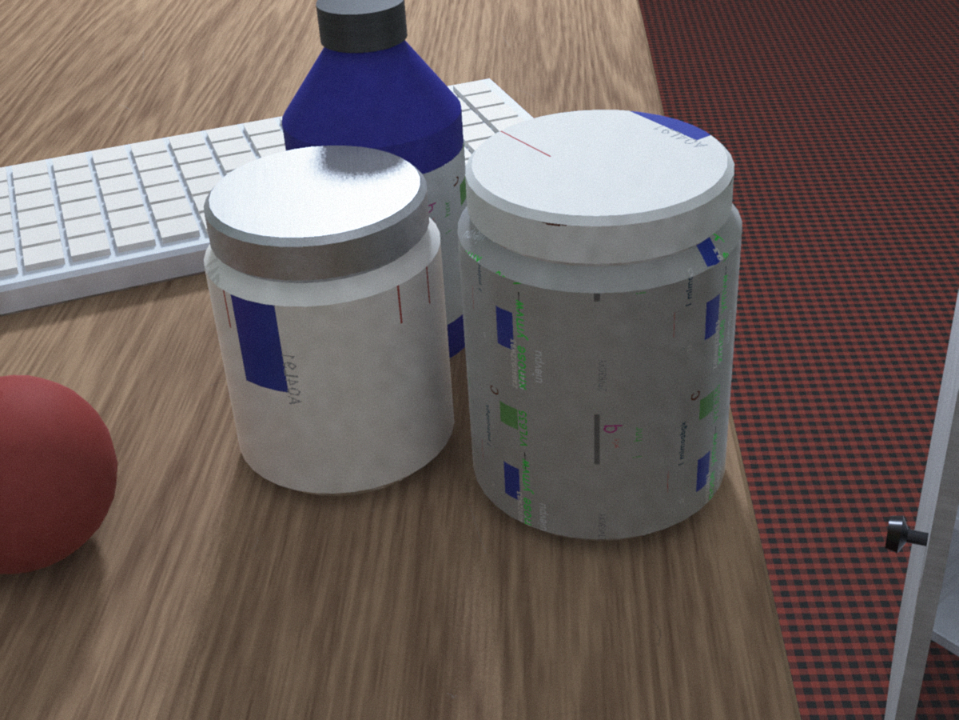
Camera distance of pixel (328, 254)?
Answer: Around 14.0 inches.
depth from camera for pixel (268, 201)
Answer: Around 14.8 inches.
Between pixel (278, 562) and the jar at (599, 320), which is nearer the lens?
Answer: The jar at (599, 320).
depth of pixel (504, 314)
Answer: Around 13.6 inches.
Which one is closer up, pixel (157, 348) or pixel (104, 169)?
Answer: Pixel (157, 348).
